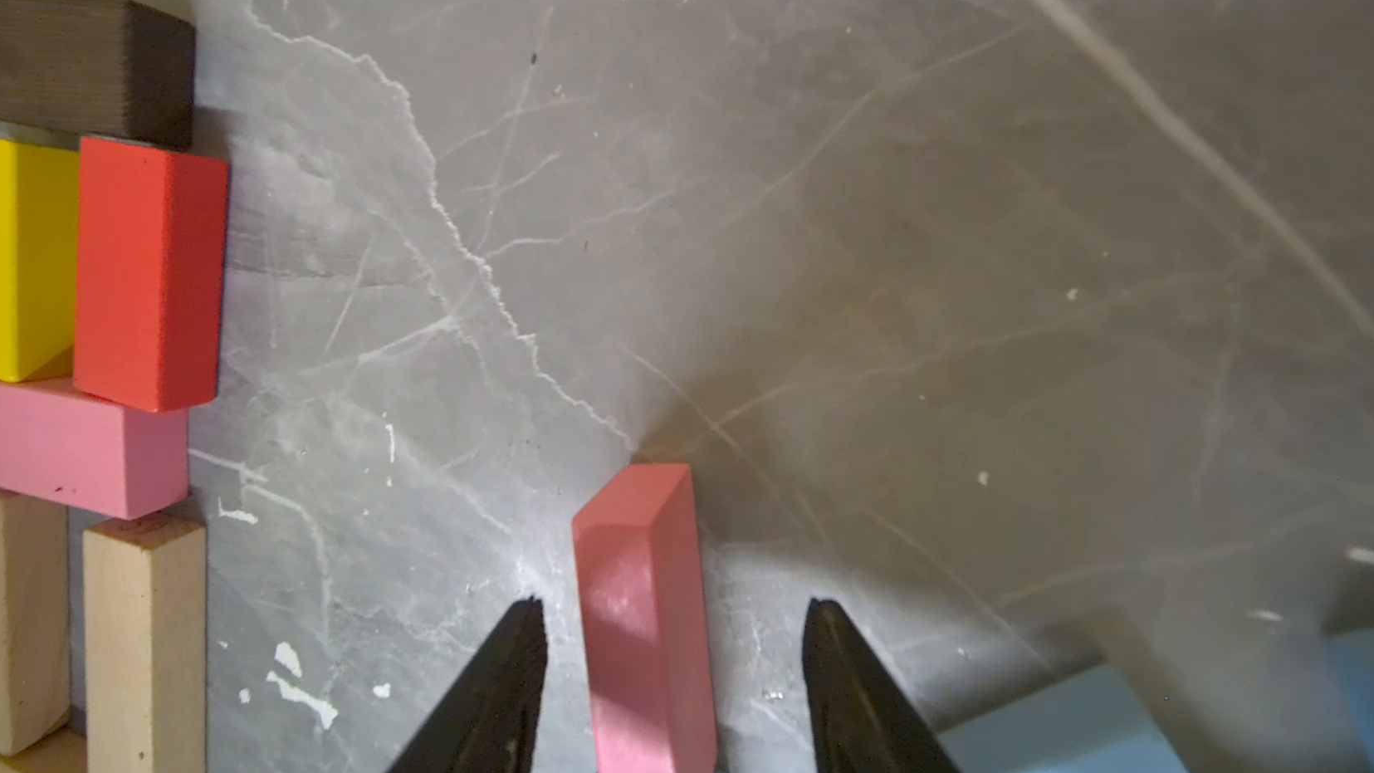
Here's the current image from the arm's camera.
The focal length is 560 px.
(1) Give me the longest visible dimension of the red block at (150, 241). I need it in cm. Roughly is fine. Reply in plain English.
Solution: Judging from the image, the red block at (150, 241) is about 6 centimeters long.
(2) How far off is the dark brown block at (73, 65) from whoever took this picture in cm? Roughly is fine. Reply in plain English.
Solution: Measured from the camera, the dark brown block at (73, 65) is 14 centimeters away.
